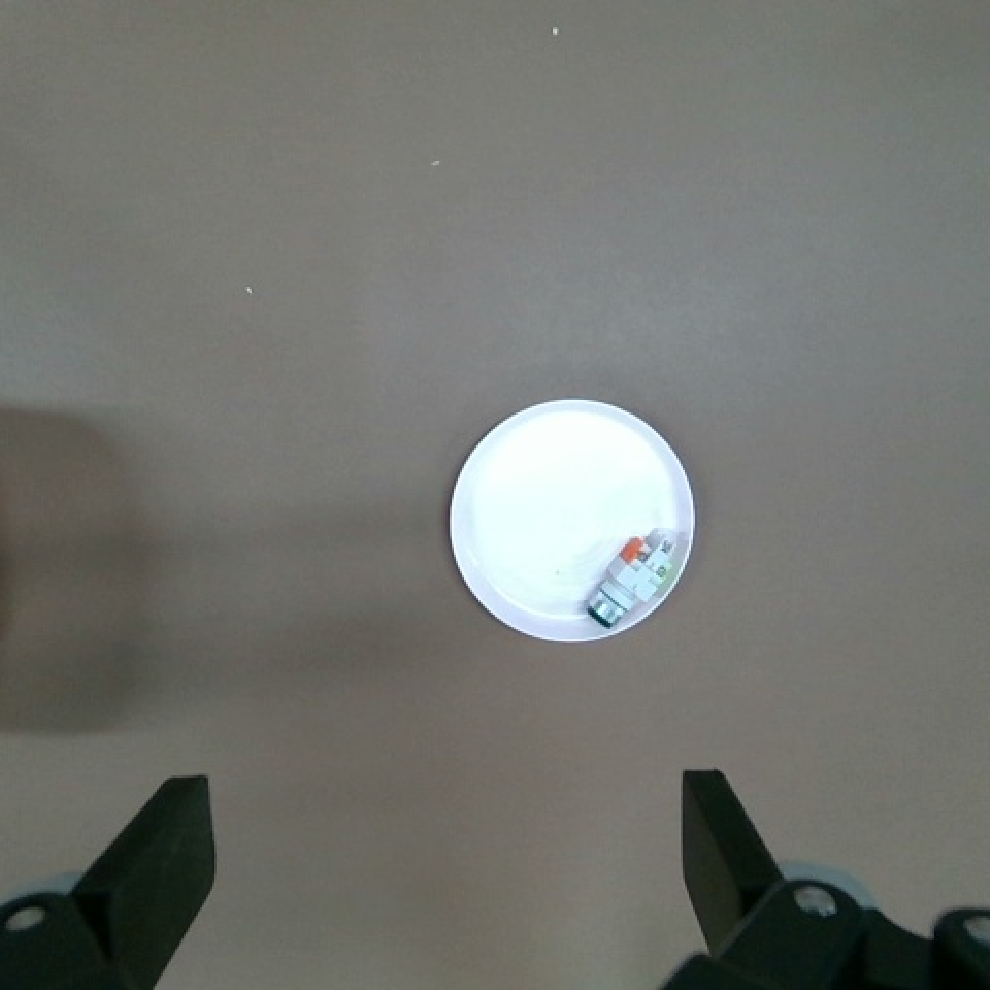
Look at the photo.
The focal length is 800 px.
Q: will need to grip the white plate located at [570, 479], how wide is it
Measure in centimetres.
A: 18.5 centimetres
